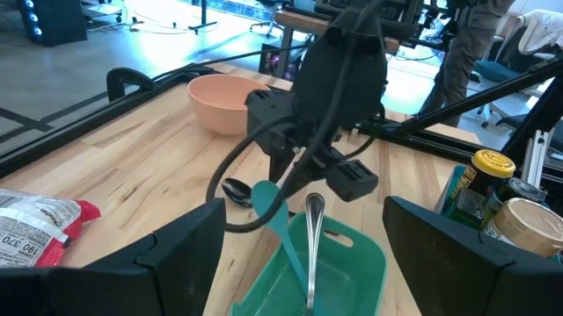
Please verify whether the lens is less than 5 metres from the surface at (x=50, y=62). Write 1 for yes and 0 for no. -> 1
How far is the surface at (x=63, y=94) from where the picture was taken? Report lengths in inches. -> Approximately 86.7 inches.
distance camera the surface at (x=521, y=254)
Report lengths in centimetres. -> Its depth is about 6.4 centimetres.
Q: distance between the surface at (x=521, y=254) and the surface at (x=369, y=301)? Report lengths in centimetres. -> 23.2 centimetres
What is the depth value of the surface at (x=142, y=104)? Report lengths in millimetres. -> I'd estimate 557 millimetres.
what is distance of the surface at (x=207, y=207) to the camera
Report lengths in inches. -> Close to 3.7 inches.
